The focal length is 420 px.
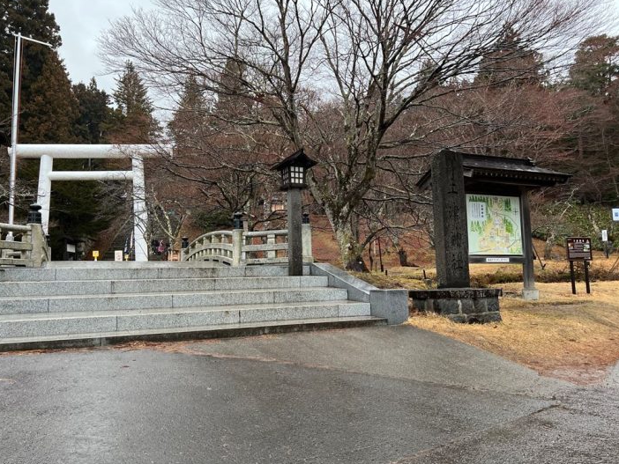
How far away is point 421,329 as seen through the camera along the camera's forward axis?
625 centimetres

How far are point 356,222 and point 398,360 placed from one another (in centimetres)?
1047

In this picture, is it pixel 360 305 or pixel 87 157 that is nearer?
pixel 360 305

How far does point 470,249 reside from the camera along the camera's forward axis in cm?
826

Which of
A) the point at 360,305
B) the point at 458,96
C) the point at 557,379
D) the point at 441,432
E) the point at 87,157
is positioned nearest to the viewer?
the point at 441,432

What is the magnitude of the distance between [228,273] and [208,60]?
4808mm

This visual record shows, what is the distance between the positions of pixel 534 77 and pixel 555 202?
1737cm

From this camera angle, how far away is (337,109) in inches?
504

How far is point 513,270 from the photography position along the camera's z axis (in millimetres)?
16419

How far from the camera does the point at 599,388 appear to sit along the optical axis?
13.6 feet

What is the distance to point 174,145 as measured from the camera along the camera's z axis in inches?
531

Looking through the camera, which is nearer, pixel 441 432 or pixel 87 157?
pixel 441 432

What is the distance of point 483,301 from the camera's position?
7.05m

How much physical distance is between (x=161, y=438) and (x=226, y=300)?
4.19 m

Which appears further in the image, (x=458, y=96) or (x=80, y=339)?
(x=458, y=96)

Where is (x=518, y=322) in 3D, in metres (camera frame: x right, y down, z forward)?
(3.54, 1.54, 7.04)

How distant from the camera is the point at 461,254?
7.30 meters

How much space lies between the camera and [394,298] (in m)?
6.65

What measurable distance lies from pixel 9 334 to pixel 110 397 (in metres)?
2.61

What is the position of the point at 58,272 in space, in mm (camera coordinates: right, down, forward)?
(-4590, 741, 7667)

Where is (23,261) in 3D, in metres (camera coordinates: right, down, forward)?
(-6.17, 0.65, 9.04)

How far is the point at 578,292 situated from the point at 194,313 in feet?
35.3

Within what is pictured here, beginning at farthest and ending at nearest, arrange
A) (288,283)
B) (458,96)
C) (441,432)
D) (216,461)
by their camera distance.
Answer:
(458,96)
(288,283)
(441,432)
(216,461)
